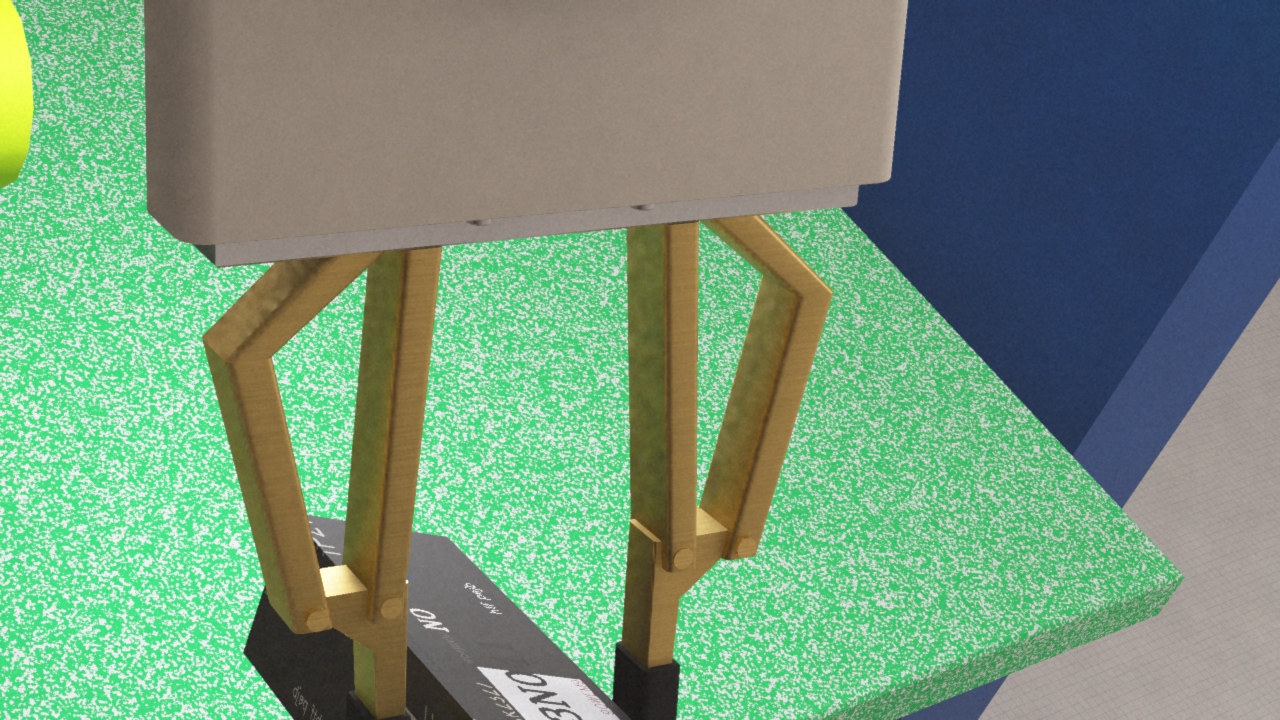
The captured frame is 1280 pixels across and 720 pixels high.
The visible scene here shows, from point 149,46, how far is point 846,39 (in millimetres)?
133

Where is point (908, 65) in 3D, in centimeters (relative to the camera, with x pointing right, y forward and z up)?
(17.1, 152.0, 18.7)

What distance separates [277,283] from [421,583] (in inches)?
5.06

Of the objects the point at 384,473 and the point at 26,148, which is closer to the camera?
the point at 384,473

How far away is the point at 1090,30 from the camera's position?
140.6 cm

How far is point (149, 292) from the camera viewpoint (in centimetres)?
98.3

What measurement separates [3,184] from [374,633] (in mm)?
406

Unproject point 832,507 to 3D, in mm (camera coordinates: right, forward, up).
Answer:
(83, 1035, -64)

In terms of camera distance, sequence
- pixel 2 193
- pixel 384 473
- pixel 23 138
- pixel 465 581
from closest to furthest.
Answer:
1. pixel 384 473
2. pixel 465 581
3. pixel 23 138
4. pixel 2 193

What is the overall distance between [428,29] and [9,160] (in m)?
0.421

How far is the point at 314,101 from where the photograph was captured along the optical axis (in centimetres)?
41.4

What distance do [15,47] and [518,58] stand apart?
0.410 metres

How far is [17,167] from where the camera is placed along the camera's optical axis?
80.7 cm

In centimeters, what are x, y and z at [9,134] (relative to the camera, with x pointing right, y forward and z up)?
(-20.9, 79.5, 7.5)

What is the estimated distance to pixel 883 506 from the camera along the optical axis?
41.25 inches

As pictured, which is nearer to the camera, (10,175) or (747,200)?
(747,200)

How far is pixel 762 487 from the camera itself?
49.5 centimetres

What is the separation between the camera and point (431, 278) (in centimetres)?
44.1

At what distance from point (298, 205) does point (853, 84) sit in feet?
0.376

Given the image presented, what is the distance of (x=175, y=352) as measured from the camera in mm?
963

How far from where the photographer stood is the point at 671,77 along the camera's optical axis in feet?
1.462

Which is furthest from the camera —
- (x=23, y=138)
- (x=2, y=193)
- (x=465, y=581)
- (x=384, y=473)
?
(x=2, y=193)
